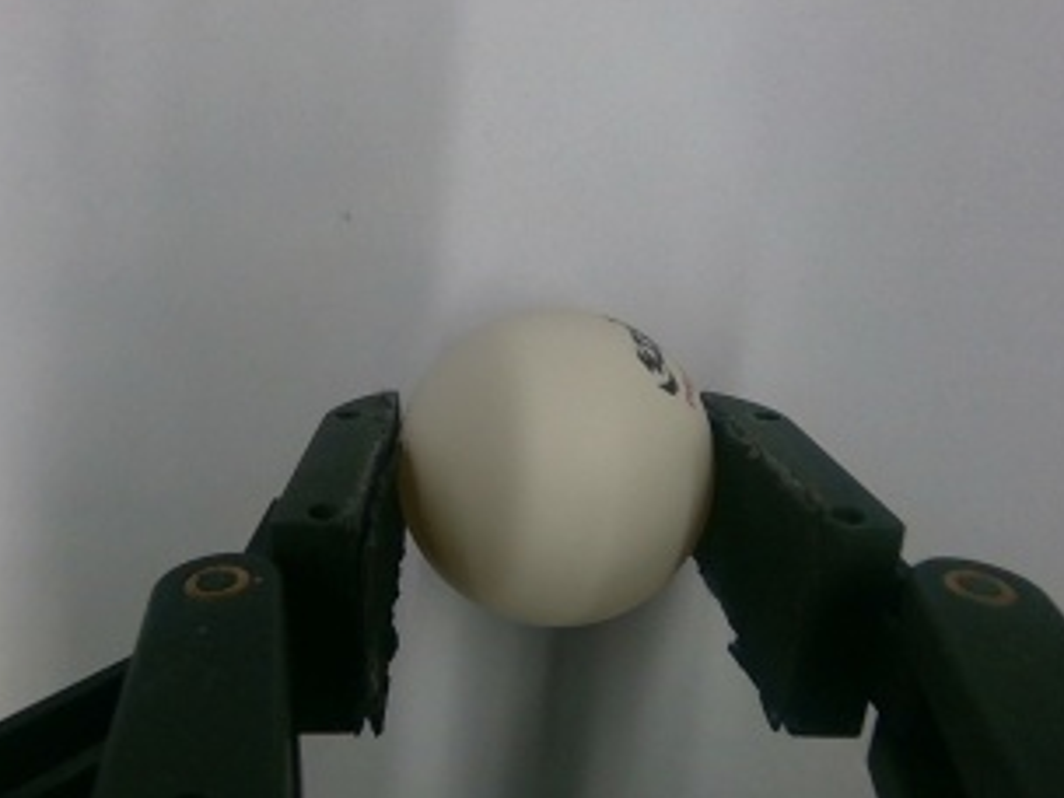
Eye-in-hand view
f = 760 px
open gripper how much for the white ball?
Answer: 3.4 cm, roughly.
Could you estimate how far the white ball is from the camera?
Answer: Looks like 7.5 cm.
